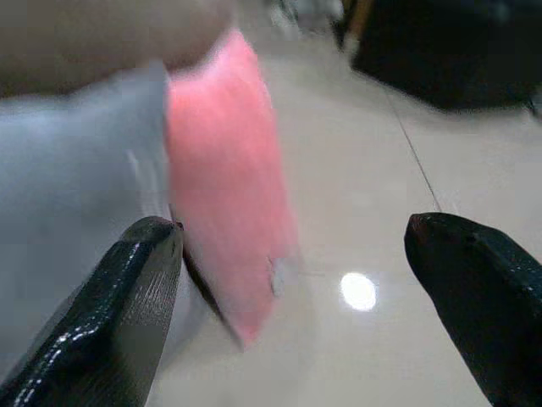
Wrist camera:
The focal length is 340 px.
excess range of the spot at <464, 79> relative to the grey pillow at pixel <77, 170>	779 millimeters
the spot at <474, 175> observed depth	880 millimeters
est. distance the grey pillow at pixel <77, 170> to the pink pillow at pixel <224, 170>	161 millimeters
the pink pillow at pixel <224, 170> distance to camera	377 millimeters
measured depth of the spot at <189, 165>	350 millimeters
